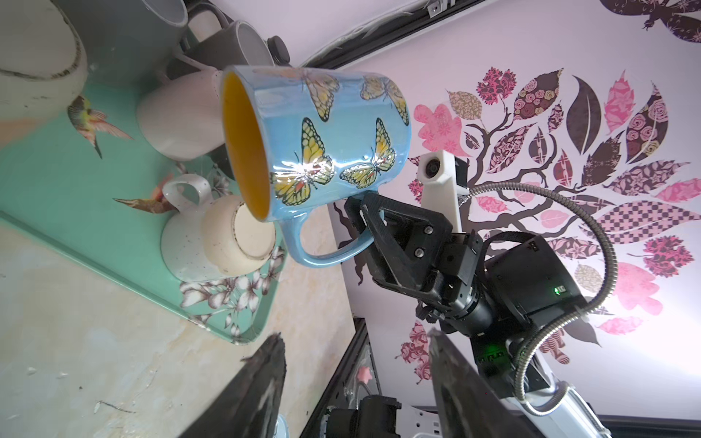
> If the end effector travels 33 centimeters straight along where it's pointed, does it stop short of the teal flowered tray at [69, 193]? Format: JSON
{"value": false}
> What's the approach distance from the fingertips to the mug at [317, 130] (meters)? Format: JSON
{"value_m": 0.080}
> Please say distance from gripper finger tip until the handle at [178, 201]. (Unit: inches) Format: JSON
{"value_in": 11.3}
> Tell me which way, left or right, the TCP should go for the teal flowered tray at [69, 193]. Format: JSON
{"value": "left"}
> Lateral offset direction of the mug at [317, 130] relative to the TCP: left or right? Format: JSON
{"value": "left"}
